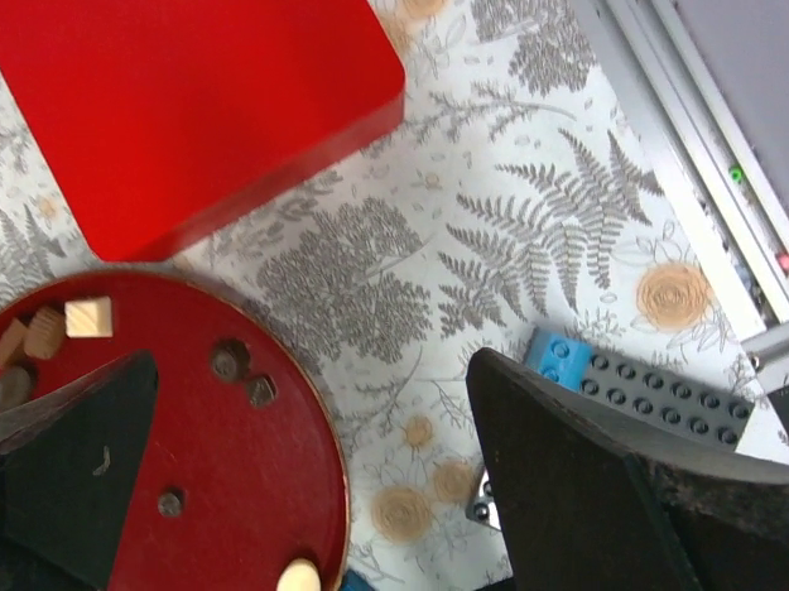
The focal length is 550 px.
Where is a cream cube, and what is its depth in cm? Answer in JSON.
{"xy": [87, 313], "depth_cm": 36.6}
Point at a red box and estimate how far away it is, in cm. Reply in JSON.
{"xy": [200, 91], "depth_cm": 28.7}
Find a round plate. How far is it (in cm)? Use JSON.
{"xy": [251, 459], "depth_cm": 36.8}
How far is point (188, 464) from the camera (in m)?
0.375
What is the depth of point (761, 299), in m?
0.334
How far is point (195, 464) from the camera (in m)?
0.374
